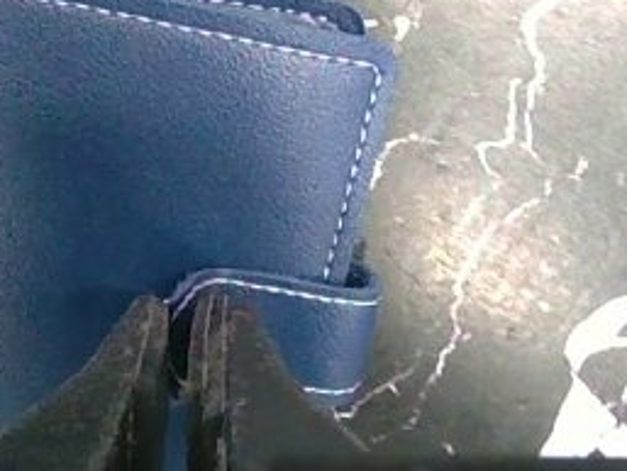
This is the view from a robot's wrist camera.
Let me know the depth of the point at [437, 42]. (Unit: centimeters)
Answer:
15.4
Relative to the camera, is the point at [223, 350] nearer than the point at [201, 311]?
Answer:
yep
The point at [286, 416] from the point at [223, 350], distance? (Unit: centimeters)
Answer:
2.3
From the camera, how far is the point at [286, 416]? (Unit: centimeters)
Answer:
9.5
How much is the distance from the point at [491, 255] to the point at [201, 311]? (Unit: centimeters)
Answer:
5.4
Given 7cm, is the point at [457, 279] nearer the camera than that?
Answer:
nope
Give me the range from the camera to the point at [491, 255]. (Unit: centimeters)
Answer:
16.7
